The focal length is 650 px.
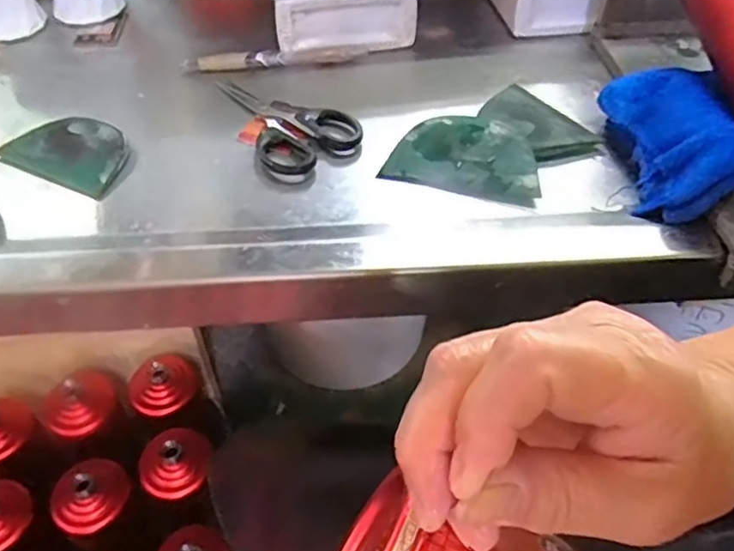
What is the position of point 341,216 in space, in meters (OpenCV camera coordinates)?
(-0.015, -0.035, 0.387)

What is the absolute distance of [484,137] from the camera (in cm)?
41.4

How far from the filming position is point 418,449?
0.182 meters

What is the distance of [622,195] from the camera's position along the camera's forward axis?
39.5 centimetres

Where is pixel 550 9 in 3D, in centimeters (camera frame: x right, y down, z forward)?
(14.3, -20.8, 51.2)

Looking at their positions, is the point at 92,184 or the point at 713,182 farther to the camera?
the point at 92,184

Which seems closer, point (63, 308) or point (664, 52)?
point (63, 308)

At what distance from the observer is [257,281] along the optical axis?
349mm

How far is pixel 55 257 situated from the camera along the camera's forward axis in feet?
1.172

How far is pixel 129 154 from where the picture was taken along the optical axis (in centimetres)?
42.2

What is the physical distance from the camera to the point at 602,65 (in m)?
0.499

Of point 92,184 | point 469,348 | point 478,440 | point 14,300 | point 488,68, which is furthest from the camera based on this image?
point 488,68

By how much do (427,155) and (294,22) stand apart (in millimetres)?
165

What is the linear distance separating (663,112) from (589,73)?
0.122m

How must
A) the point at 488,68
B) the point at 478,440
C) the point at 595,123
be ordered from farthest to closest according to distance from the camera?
the point at 488,68
the point at 595,123
the point at 478,440

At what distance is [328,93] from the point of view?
494 millimetres

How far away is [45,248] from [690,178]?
36.2cm

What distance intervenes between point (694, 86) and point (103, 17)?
0.459 m

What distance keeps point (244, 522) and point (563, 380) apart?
56.5cm

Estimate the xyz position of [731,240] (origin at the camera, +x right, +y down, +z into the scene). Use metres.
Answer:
(0.195, -0.019, 0.353)

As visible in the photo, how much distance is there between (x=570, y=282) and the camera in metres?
0.364

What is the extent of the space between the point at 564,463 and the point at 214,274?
0.225 meters

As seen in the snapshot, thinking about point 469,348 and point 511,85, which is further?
point 511,85
